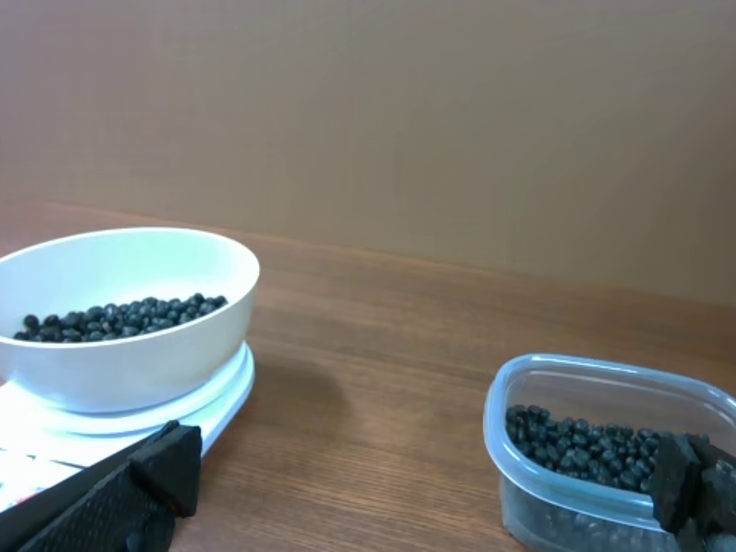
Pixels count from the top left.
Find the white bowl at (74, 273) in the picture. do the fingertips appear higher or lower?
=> lower
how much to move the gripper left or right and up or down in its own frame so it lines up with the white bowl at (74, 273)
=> left: 26.2 cm, down: 7.8 cm
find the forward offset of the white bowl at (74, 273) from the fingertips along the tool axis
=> 25.6 cm
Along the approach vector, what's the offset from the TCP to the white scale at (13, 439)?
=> 15.1 cm
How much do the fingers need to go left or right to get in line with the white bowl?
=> left: 26.2 cm
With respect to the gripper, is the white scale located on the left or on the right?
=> left
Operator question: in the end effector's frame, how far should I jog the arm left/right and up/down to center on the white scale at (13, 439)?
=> left: 24.7 cm, down: 13.8 cm
